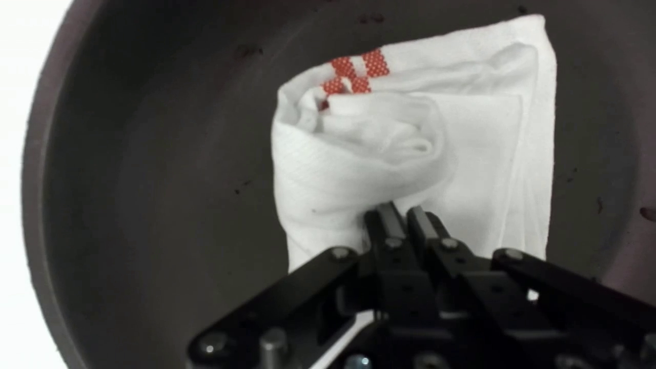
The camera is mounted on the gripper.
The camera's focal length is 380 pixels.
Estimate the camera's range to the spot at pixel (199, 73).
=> 161 millimetres.
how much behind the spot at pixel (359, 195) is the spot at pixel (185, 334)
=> 43 millimetres.
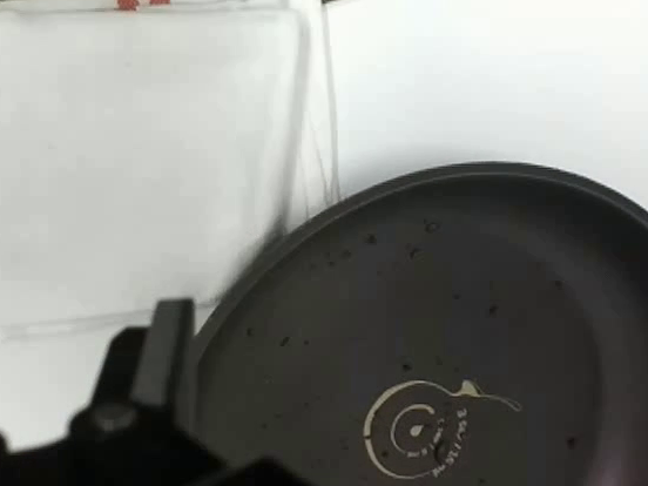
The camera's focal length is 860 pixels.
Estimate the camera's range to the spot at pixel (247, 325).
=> 424 millimetres.
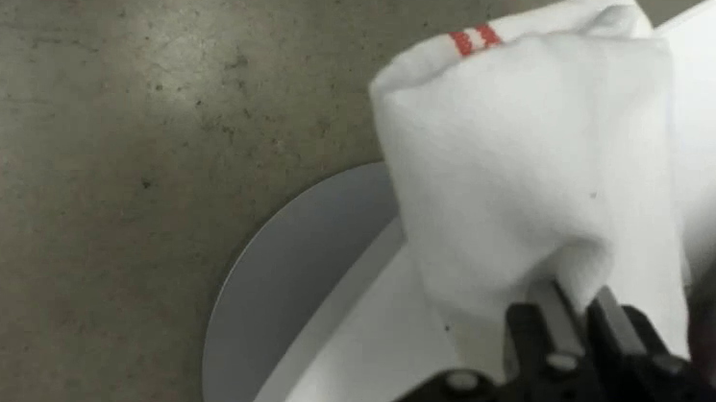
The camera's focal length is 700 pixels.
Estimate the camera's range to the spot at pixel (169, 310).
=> 971 millimetres.
